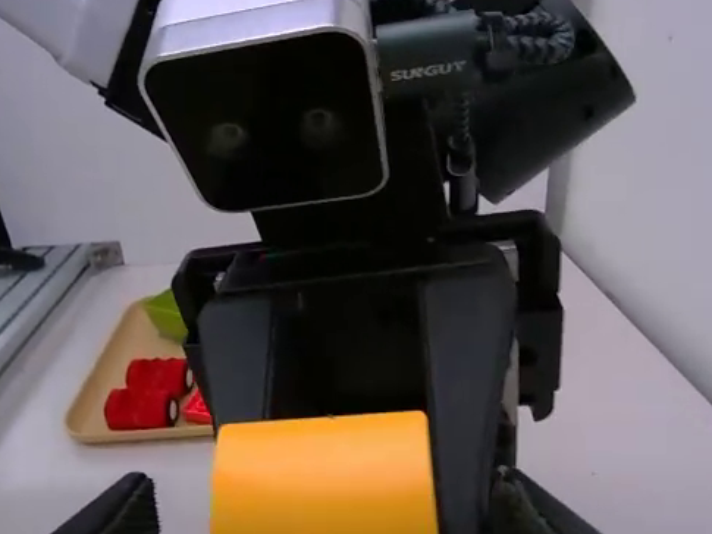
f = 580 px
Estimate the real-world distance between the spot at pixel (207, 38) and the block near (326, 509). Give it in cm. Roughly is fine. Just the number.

8

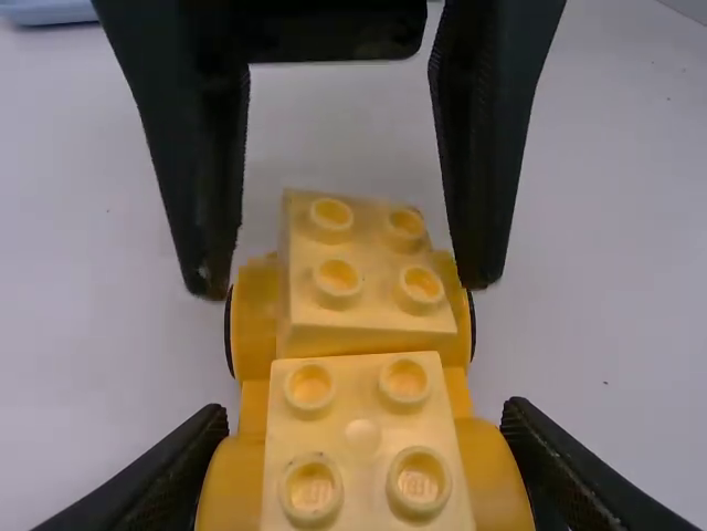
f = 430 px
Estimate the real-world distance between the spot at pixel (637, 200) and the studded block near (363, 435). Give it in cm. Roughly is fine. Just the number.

16

